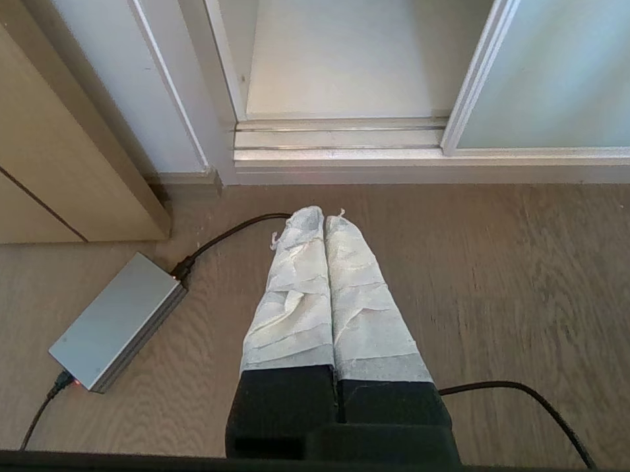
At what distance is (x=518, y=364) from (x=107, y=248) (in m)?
0.73

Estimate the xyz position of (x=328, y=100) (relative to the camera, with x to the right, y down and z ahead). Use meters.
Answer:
(0.025, -0.257, 0.820)

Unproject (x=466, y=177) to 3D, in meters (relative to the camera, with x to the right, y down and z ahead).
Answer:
(0.274, -0.108, 0.811)

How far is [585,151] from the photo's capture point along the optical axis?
2.537ft

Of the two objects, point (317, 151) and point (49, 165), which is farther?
point (317, 151)

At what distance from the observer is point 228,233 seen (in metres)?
0.78

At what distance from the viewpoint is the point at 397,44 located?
875 mm

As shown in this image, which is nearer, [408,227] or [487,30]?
[487,30]

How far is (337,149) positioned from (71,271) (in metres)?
0.54

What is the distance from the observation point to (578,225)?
79.0 centimetres

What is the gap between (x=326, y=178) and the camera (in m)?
0.81

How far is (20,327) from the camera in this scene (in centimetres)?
71.2

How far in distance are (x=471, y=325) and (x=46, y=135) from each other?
66.5cm

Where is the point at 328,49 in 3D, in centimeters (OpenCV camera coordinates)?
(2.5, -37.7, 87.4)

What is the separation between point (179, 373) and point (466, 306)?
1.575ft

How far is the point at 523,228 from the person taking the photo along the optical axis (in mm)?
788

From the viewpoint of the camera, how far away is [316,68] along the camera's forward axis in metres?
0.85

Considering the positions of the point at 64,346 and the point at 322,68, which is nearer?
the point at 64,346

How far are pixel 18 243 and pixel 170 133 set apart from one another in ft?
1.33

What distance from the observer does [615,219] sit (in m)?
0.80

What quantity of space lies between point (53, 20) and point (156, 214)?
0.31m
